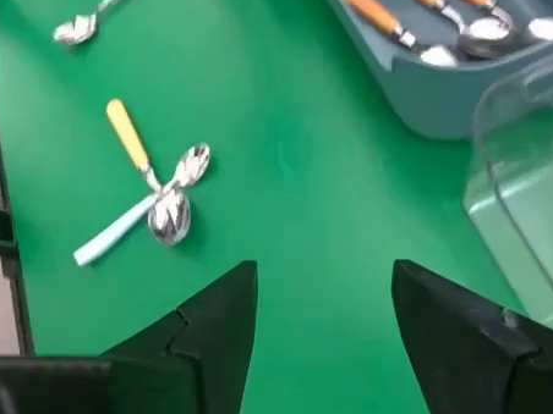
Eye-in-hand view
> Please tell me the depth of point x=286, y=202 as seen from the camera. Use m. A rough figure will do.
0.34
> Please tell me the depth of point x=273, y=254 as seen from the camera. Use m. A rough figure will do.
0.33
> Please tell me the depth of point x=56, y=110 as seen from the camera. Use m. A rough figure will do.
0.45
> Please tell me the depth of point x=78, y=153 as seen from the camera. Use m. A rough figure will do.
0.42
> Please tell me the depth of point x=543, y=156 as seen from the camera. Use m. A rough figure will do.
0.29
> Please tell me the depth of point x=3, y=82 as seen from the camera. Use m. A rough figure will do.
0.49
